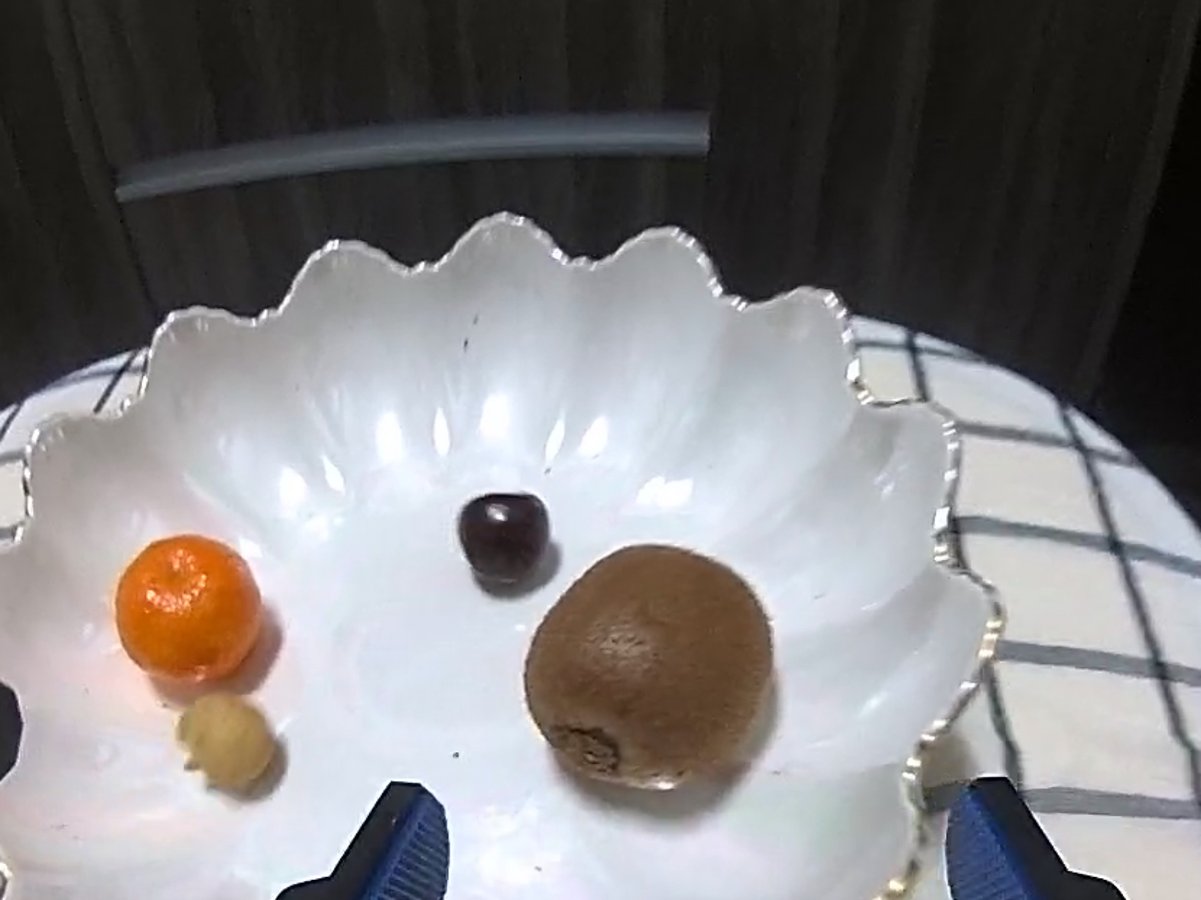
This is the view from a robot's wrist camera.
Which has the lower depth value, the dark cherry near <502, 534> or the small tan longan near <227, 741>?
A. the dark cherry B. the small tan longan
B.
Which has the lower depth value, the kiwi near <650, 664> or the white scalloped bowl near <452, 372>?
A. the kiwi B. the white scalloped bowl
A.
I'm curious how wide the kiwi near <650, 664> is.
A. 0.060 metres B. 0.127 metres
A.
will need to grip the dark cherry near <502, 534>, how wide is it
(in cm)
2.8 centimetres
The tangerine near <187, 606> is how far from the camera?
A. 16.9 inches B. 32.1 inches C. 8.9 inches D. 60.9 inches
C.
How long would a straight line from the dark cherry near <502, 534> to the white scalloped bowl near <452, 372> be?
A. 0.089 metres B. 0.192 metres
A.
